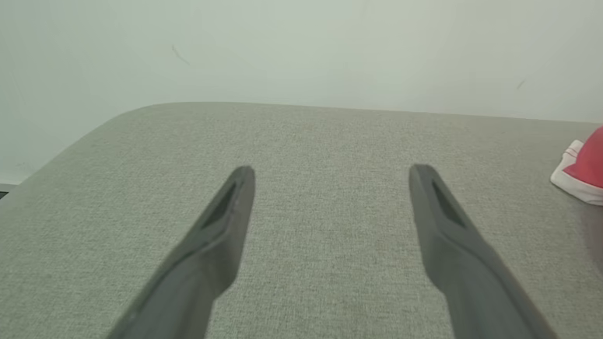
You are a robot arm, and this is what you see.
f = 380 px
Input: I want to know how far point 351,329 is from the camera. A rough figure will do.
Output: 0.22 metres.
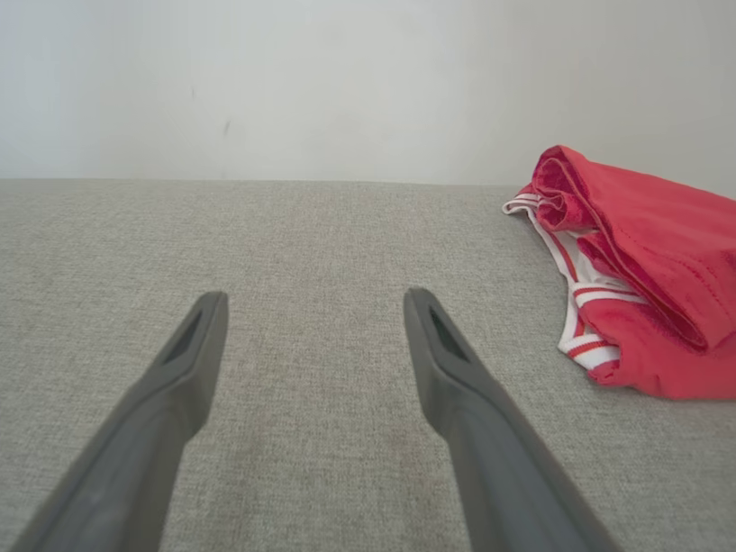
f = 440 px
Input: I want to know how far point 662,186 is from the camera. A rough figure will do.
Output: 0.27 metres.
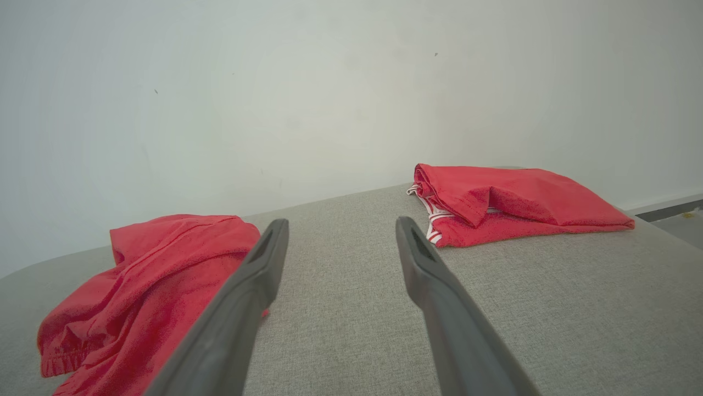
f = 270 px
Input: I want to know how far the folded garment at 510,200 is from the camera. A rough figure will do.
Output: 0.28 metres.
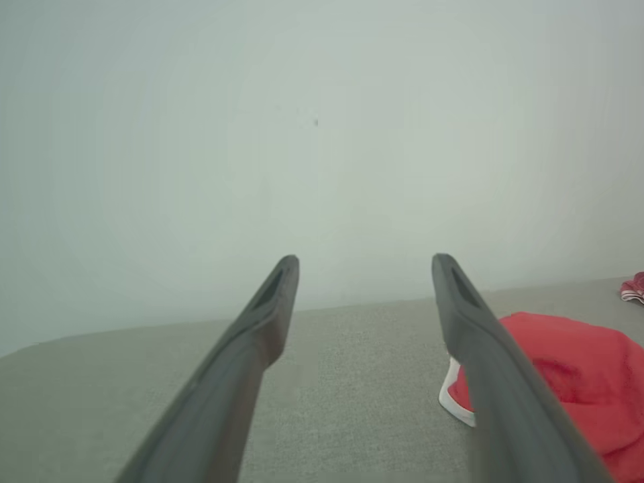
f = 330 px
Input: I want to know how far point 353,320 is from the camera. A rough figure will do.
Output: 0.42 metres.
